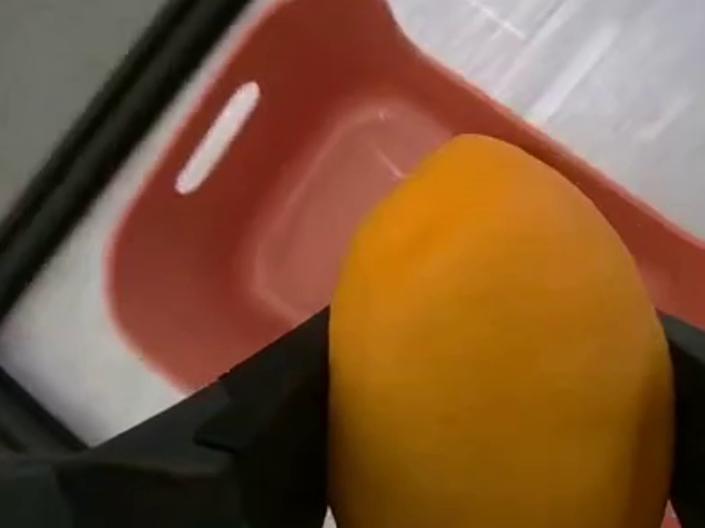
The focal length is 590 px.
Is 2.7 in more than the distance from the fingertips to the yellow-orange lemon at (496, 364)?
Yes

